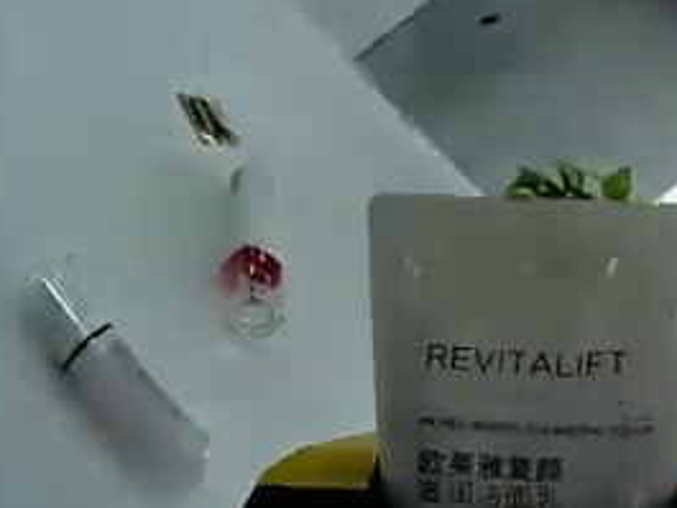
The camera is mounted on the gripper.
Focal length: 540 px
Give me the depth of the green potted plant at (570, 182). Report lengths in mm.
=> 1167
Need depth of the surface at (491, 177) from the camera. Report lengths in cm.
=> 296.3
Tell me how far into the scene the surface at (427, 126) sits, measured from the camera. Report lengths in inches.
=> 130.7
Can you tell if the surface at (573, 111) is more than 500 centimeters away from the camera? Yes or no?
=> No
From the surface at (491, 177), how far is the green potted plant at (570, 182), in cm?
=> 184.6
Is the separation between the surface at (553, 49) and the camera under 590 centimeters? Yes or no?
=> Yes
